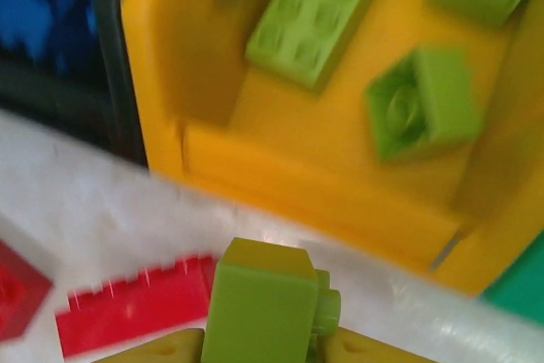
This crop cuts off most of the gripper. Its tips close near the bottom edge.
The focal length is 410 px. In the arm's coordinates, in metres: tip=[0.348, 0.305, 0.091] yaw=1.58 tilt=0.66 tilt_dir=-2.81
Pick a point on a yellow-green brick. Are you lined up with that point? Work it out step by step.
Yellow-green brick: at (256, 340)
Spot straight below the gripper: (258, 348)
Gap right in the image ≈ 0.004 m
Gap up in the image ≈ 0.005 m
Image right, in the arm's axes = (cos(yaw), sin(yaw)) = (cos(1.58), sin(1.58)) = (-0.009, 1.000)
Image up, in the arm's axes = (-sin(yaw), cos(yaw)) = (-1.000, -0.009)
Move = gap right × image right + gap up × image up = 0.004 × (-0.009, 1.000) + 0.005 × (-1.000, -0.009) = (-0.005, 0.004) m
Target = tip + move = (0.348, 0.305) + (-0.005, 0.004) = (0.343, 0.309) m
Distance to move = √((-0.005)² + 0.004²) = 0.006 m
Lined up (within 0.02 m)? 0.006 < 0.02, so yes
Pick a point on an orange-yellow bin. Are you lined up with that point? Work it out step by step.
Orange-yellow bin: at (235, 155)
Spot straight below the gripper: (258, 348)
Gap right in the image ≈ -0.014 m
Gap up in the image ≈ 0.055 m
Image right, in the arm's axes = (cos(yaw), sin(yaw)) = (cos(1.58), sin(1.58)) = (-0.009, 1.000)
Image up, in the arm's axes = (-sin(yaw), cos(yaw)) = (-1.000, -0.009)
Move = gap right × image right + gap up × image up = -0.014 × (-0.009, 1.000) + 0.055 × (-1.000, -0.009) = (-0.055, -0.014) m
Target = tip + move = (0.348, 0.305) + (-0.055, -0.014) = (0.293, 0.291) m
Distance to move = √((-0.055)² + (-0.014)²) = 0.057 m
Lined up (within 0.02 m)? 0.057 ≥ 0.02, so no
